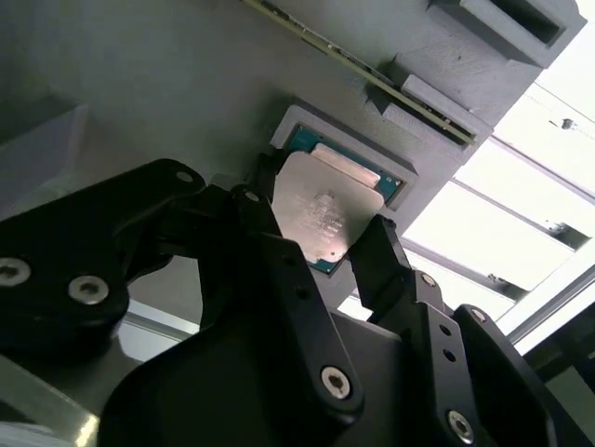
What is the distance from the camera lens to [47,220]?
0.070 metres

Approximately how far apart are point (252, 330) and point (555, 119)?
5.98 inches

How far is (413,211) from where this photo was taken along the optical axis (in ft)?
0.536

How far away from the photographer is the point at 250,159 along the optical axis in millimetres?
152

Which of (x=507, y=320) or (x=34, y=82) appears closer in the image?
(x=34, y=82)

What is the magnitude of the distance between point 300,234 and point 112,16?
103 mm

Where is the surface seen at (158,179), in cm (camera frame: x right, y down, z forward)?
(-3.6, -1.1, 9.7)

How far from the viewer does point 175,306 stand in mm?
198

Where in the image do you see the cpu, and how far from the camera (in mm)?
(321,209), 146 mm

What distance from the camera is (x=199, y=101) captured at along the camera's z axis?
0.140 m

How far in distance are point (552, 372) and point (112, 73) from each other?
1.895 m

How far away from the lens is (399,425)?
0.067 m

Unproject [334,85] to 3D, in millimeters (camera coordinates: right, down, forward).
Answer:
(14, -51, 136)

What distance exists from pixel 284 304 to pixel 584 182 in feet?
0.544

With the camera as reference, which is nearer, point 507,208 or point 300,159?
point 300,159

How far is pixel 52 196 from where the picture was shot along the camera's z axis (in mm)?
162

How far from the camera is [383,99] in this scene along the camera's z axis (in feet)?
0.411

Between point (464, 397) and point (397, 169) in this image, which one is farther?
point (397, 169)
